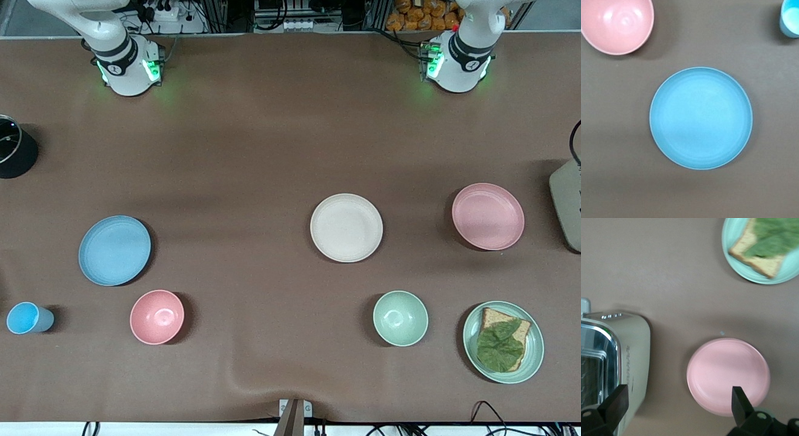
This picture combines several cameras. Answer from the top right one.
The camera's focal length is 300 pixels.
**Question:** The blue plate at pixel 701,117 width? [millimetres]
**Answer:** That'd be about 203 mm.

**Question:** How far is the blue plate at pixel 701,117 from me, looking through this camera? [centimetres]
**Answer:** Depth: 59.9 cm.

